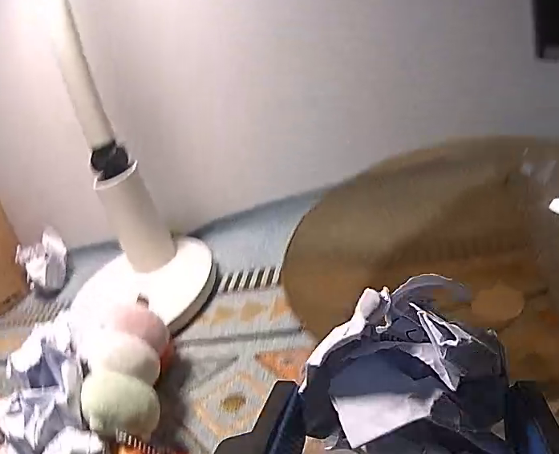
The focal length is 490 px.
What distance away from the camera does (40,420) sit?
0.275 meters

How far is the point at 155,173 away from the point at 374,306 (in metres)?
0.431

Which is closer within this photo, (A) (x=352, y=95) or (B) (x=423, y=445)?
(B) (x=423, y=445)

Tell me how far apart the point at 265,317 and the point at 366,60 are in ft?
0.786

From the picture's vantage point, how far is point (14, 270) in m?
0.546

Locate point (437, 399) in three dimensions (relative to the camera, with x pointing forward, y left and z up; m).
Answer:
(0.100, -0.034, -0.038)

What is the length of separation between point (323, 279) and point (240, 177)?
197mm

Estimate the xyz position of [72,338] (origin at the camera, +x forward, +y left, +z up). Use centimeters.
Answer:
(31.5, 14.6, -7.2)

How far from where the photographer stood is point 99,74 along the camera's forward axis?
0.470 meters

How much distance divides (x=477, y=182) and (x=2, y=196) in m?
0.556

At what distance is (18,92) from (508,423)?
56.9 centimetres

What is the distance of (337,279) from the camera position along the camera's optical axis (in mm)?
354

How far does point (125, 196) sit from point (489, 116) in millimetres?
344

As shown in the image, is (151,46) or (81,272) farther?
(81,272)

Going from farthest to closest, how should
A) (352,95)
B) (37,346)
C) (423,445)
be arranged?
(352,95) > (37,346) > (423,445)

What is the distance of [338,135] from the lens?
0.464 m

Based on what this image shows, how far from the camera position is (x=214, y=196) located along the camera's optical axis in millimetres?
520

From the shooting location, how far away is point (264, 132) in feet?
1.560

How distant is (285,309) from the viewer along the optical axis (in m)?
0.397

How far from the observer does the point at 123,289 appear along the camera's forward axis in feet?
1.530

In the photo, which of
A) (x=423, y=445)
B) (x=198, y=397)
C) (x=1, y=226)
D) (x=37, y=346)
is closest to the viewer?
(x=423, y=445)

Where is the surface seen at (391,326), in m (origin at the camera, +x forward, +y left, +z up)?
(0.120, -0.028, -0.025)

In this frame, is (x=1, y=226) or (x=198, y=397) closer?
(x=198, y=397)
